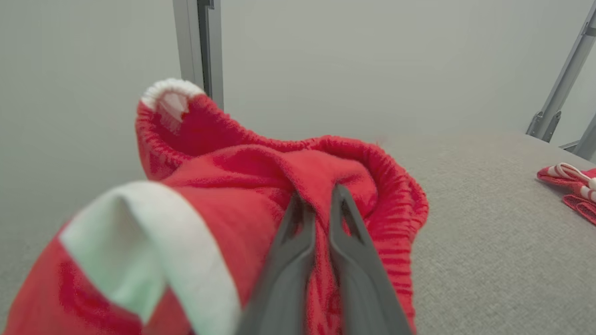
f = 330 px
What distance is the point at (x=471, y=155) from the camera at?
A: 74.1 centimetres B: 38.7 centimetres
B
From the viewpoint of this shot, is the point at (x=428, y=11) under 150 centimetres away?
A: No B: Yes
B
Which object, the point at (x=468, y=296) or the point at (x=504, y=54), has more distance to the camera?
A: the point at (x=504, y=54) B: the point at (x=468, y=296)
A
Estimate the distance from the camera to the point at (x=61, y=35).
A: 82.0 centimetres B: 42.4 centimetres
B
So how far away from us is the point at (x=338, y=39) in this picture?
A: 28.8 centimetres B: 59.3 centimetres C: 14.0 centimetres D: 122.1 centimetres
B
